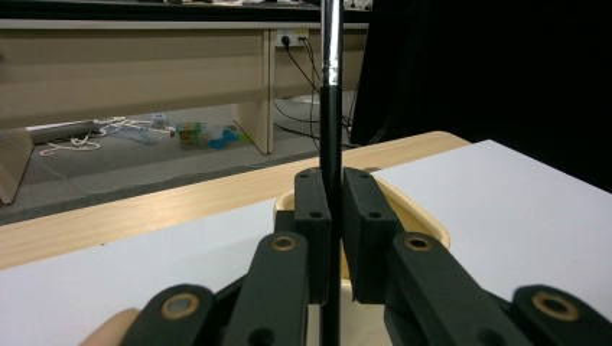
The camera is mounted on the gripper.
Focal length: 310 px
### How do the handle seen at 332,108 and the spot at 455,179 compare, which is closer to the camera? Return JSON.
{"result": "handle seen at 332,108"}

### What's the depth to the spot at 25,140? Give it in centimetres. Return JSON.
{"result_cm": 160}

### What's nearer the camera in this picture, the spot at 300,45 or the spot at 127,42? Return JSON.
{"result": "spot at 127,42"}

### checking depth order, the spot at 64,277 or the spot at 508,173 nearer the camera? Return JSON.
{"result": "spot at 64,277"}

